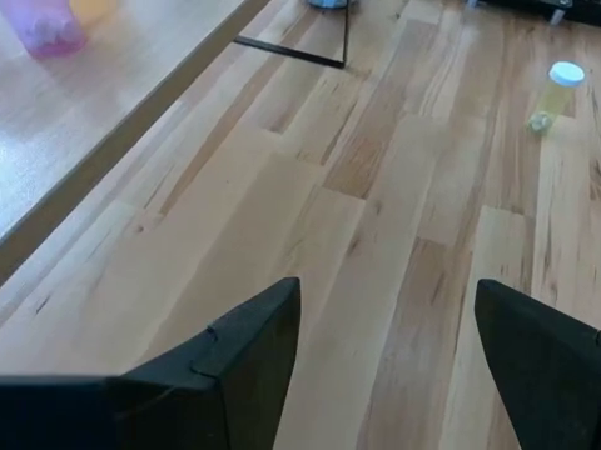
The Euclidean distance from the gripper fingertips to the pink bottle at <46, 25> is 184 mm.
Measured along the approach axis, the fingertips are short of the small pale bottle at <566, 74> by 260 mm.
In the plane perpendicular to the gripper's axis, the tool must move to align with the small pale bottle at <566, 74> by 160 mm right and 62 mm up.
